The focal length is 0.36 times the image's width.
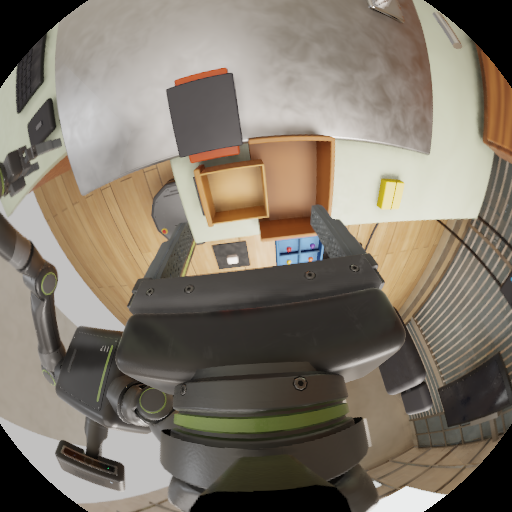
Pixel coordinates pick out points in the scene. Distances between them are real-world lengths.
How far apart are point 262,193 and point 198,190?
152 millimetres

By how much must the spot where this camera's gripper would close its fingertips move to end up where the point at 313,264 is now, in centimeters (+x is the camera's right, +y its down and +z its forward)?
(3.0, 3.4, -8.4)

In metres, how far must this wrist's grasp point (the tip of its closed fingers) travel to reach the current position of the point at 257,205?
0.299

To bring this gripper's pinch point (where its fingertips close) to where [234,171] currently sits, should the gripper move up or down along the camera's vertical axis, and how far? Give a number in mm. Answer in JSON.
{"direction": "up", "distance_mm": 161}

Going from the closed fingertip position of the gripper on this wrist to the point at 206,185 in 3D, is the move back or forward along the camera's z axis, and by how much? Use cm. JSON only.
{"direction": "forward", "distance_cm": 21.9}

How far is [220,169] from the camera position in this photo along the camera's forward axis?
0.332 m

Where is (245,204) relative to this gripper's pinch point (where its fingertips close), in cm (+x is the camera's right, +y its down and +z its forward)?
(-2.0, -9.6, 28.0)

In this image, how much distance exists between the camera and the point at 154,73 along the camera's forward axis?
20.6cm

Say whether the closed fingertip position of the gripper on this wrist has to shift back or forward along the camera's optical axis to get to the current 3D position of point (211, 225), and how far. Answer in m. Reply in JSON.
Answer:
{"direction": "forward", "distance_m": 0.253}

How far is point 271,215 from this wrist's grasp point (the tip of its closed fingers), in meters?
0.319

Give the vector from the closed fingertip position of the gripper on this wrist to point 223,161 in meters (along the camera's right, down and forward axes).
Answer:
(-0.068, -0.185, 0.217)

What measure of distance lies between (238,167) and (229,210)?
0.443 ft

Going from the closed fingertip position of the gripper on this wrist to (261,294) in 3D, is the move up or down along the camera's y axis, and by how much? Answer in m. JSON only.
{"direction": "down", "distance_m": 0.045}

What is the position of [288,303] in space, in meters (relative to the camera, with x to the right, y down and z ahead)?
(0.012, 0.017, 0.065)

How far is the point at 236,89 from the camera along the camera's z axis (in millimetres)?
261

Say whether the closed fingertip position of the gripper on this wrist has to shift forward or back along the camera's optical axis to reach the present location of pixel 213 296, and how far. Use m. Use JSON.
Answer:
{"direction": "back", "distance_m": 0.092}

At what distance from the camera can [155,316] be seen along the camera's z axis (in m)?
0.063

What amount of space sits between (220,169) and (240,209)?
0.417ft

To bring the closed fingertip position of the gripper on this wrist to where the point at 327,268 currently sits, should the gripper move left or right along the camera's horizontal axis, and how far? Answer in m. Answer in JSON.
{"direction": "right", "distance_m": 0.036}

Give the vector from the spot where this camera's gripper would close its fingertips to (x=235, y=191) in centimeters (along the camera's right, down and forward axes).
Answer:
(-4.3, -12.3, 25.7)
